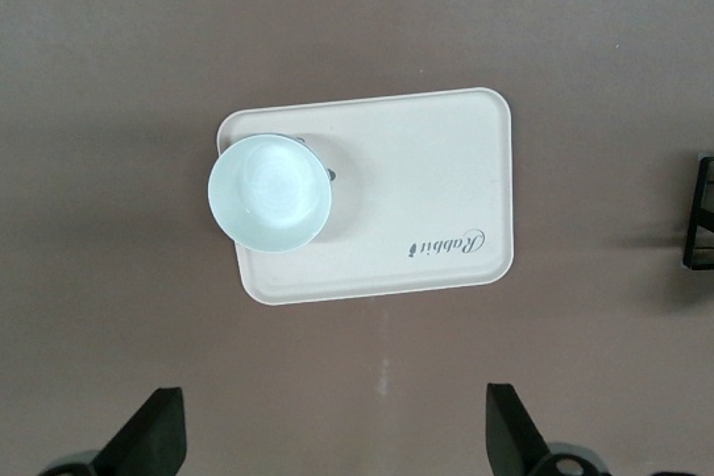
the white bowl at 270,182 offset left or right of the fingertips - 9 cm to the left
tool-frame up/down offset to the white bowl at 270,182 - 5 cm up
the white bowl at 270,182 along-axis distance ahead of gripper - 37 cm
